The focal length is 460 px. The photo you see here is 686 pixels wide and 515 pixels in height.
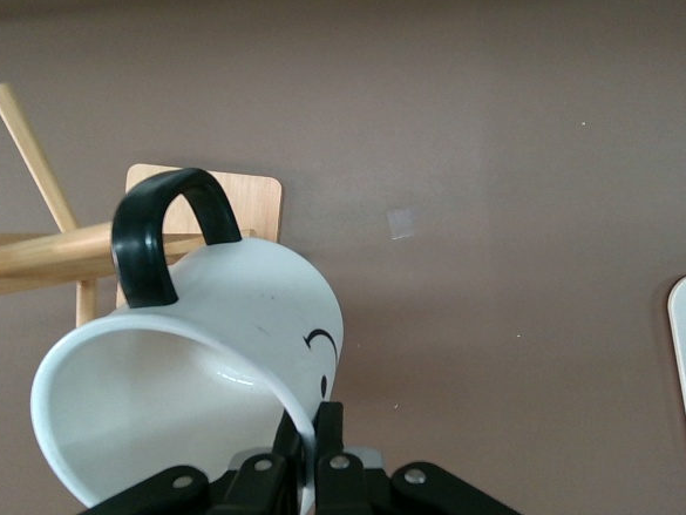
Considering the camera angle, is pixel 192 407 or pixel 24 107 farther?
pixel 24 107

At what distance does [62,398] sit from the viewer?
15.1cm

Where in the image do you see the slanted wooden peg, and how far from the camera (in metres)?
(59, 253), 0.165 metres

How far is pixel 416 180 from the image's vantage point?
0.47 m

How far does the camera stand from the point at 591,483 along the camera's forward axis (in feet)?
1.57

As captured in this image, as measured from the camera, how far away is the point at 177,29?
1.530 feet

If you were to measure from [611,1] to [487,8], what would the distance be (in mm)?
128

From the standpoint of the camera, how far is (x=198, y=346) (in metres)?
0.22

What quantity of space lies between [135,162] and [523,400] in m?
0.48

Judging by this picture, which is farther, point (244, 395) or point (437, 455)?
point (437, 455)

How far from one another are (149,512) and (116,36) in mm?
504

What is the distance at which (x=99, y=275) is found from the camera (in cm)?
23.9

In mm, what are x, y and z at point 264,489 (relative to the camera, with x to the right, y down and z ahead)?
(-18, 55, 106)

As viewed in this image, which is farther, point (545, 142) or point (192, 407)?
point (545, 142)

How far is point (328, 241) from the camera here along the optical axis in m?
0.47

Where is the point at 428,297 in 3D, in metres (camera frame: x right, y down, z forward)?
(0.089, 0.042, 0.474)

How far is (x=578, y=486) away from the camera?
1.573 feet

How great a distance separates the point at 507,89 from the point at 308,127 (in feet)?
0.68
